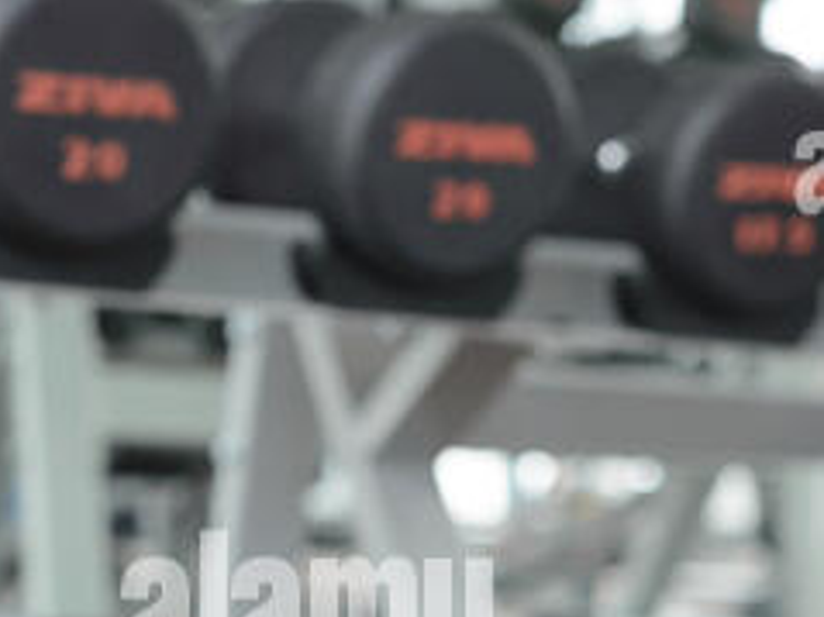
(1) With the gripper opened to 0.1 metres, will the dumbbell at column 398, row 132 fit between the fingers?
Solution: no
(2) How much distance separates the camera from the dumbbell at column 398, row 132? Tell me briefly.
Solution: Maybe 1.42 metres.
